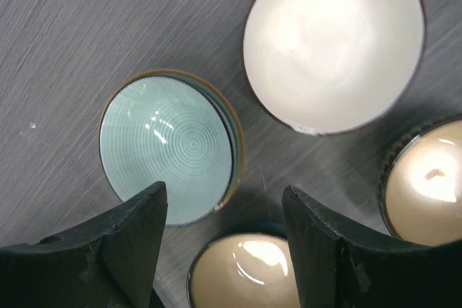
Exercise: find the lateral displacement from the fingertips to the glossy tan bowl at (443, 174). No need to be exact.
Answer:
right: 18 cm
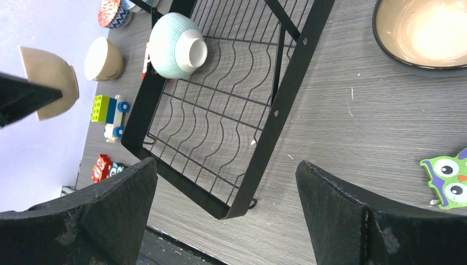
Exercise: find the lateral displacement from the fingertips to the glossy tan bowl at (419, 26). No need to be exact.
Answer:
right: 21 cm
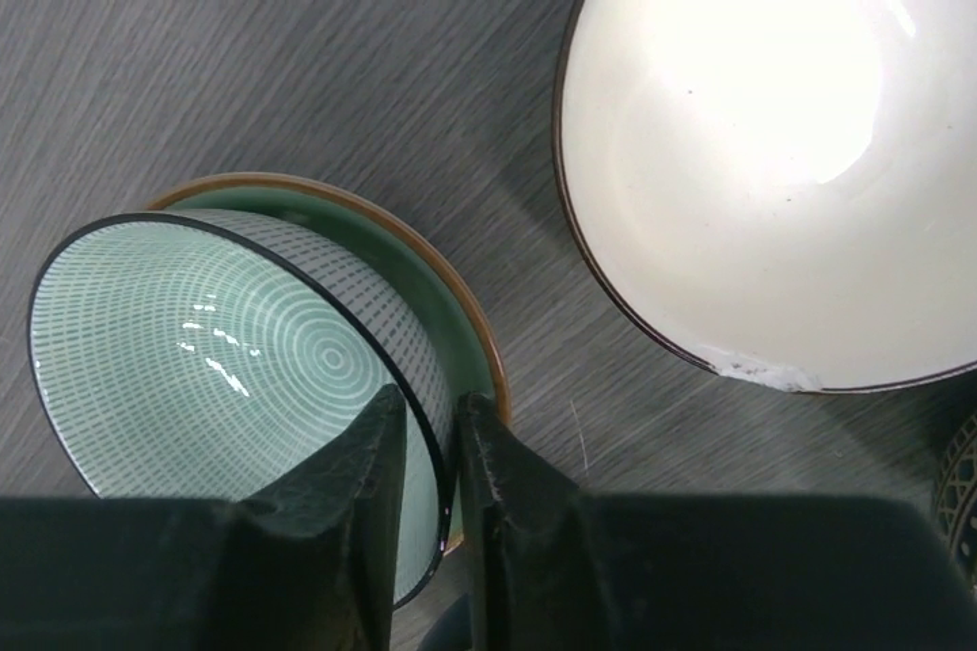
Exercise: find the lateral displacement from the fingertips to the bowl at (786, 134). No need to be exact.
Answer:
right: 9 cm
